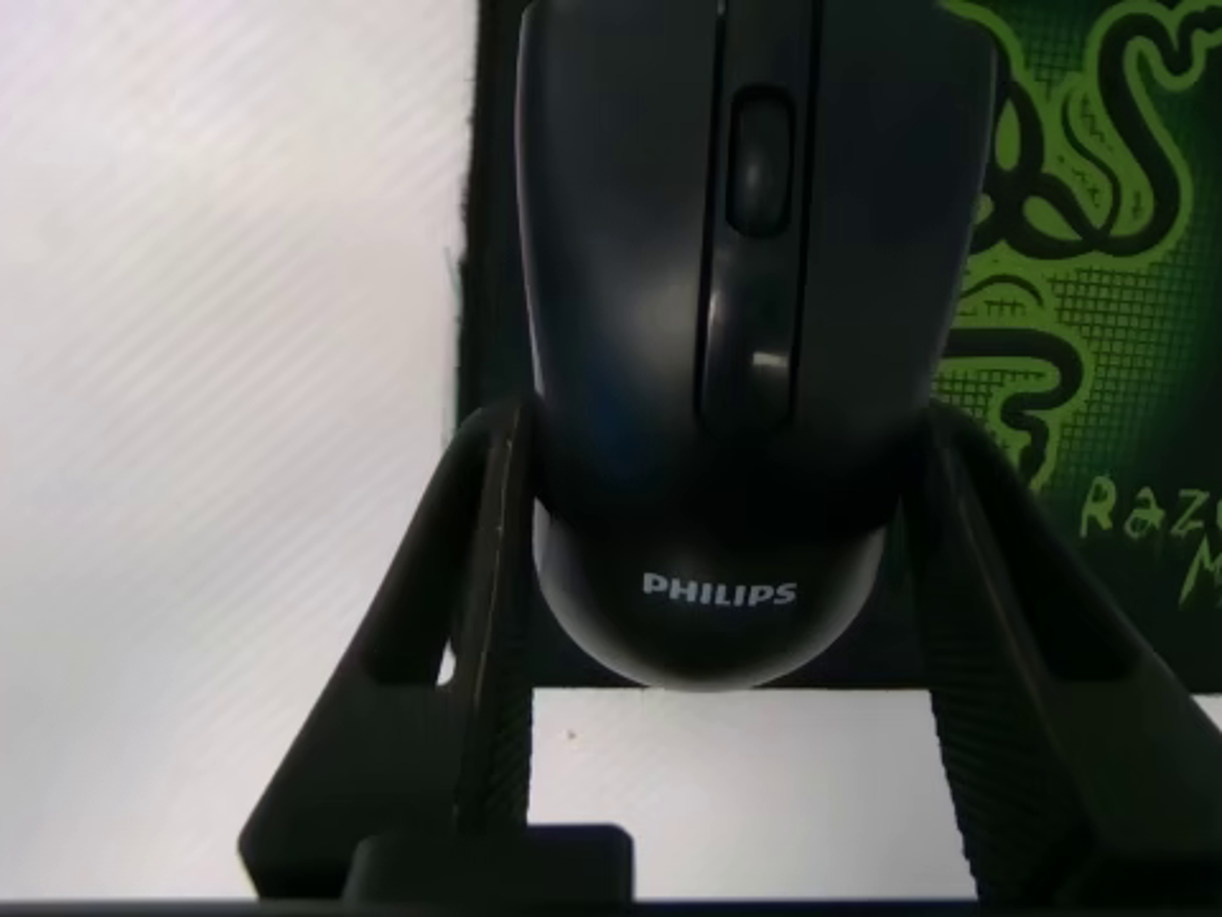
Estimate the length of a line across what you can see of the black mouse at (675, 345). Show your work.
Physical size ≈ 5.1 cm
Opposite edges: (533, 345), (940, 345)
Apparent size = 940 − 533 = 407 px
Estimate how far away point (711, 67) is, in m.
0.090
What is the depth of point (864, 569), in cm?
11.7
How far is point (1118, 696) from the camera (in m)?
0.077
